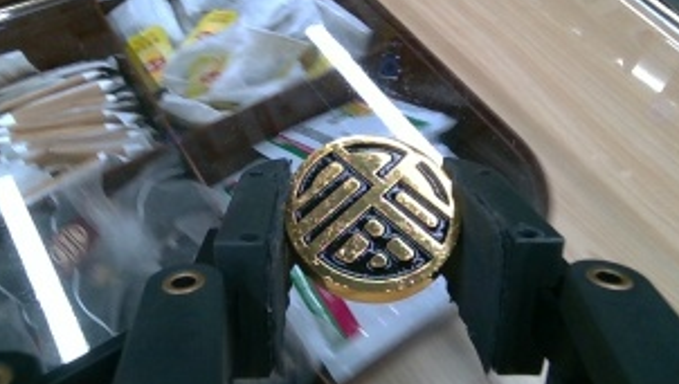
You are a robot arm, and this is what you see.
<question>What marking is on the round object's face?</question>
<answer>Raised gold symbol on black</answer>
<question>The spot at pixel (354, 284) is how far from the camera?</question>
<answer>I'd estimate 9 centimetres.</answer>
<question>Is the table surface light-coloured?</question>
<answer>Yes, it's light wood-toned.</answer>
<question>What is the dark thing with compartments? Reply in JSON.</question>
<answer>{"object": "tray"}</answer>
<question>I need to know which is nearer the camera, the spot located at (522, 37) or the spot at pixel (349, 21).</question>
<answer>The spot at pixel (349, 21), it seems.</answer>
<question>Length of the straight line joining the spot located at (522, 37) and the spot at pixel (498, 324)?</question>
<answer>32 centimetres</answer>
